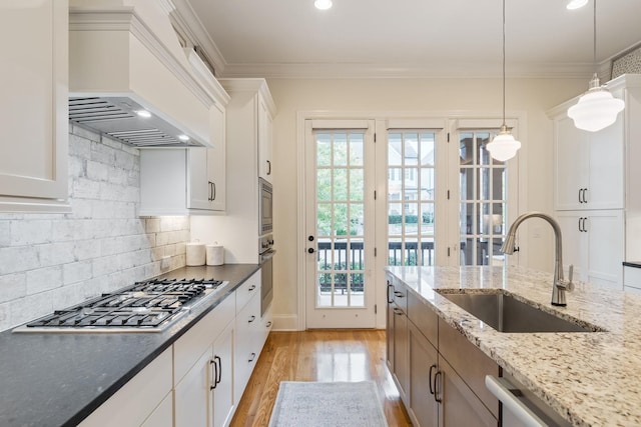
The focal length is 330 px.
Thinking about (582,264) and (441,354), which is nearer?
(441,354)

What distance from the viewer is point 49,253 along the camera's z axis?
1444 mm

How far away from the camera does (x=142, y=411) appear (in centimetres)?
101

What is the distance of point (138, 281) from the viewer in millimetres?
2115

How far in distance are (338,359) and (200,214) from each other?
1.74 m

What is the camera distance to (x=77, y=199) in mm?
1643

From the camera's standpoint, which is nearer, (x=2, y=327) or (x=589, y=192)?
(x=2, y=327)

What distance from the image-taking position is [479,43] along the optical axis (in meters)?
3.21

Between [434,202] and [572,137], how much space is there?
1500 millimetres

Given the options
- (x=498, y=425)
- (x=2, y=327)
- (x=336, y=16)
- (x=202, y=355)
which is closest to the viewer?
(x=498, y=425)

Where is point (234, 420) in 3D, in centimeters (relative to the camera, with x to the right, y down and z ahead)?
(-54, 131, 211)

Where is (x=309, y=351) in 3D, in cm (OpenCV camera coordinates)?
(-10, 130, 313)

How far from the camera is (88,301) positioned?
164 centimetres

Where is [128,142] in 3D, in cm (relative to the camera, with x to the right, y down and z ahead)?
(-117, -43, 204)

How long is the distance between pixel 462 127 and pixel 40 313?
378 centimetres

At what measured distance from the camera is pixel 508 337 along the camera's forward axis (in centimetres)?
107

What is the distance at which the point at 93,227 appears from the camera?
5.71 ft

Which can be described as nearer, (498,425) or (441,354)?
(498,425)

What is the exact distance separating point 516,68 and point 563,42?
50 cm

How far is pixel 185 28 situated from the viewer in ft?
8.93

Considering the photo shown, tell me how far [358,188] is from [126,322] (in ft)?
9.18

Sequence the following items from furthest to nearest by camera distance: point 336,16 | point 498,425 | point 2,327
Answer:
1. point 336,16
2. point 2,327
3. point 498,425

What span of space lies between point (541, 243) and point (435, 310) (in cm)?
302
